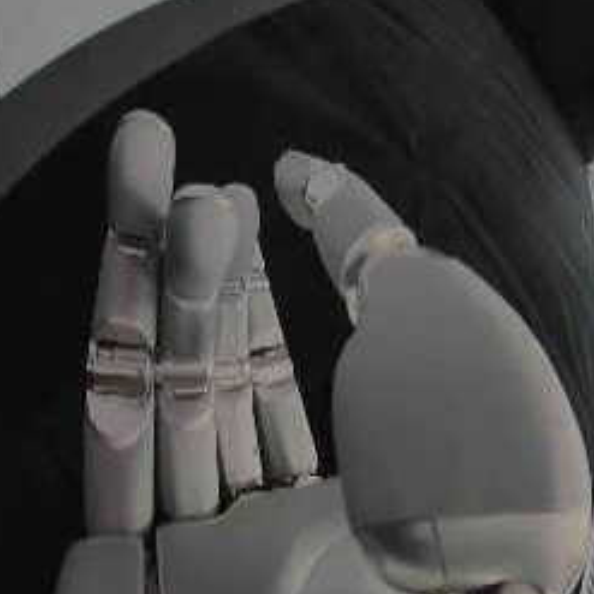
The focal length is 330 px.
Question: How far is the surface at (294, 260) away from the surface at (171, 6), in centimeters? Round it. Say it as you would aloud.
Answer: Forty-five centimetres.

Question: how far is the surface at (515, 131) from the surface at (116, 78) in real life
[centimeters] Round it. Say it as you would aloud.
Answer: One hundred eighty-three centimetres.

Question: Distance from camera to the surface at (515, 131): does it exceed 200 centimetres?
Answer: No.

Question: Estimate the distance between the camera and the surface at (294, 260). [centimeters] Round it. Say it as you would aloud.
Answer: Sixty-three centimetres.

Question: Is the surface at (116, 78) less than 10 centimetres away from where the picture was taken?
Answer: No.

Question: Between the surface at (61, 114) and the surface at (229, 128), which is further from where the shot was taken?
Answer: The surface at (229, 128).

